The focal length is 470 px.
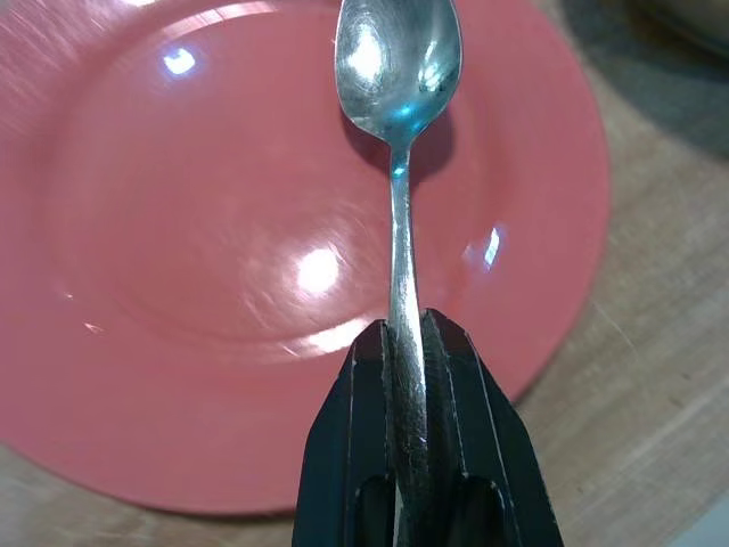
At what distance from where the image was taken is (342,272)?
0.448 ft

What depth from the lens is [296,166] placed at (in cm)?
14.8

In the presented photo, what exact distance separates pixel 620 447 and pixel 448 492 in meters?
0.09

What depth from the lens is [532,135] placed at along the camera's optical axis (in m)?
0.15

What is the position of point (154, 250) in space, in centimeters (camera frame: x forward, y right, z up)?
(13.9, -6.4, 0.7)

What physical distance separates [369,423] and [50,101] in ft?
0.50

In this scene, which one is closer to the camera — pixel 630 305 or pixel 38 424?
pixel 38 424

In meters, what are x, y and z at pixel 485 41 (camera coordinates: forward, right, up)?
(0.154, 0.039, 0.077)

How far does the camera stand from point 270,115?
155 millimetres

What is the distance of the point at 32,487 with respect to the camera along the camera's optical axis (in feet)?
0.39

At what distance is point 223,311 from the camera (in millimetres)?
133

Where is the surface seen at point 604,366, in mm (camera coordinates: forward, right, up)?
(140, 71, -29)

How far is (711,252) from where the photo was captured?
15.7 centimetres

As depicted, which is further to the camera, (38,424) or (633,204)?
(633,204)

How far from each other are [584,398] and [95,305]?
14.5 cm

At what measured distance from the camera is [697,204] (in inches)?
6.40

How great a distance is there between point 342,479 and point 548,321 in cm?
8.4

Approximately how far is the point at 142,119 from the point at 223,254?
0.06 m

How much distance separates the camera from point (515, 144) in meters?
0.15

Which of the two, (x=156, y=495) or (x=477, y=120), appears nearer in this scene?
(x=156, y=495)

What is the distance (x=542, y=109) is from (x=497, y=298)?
0.213ft
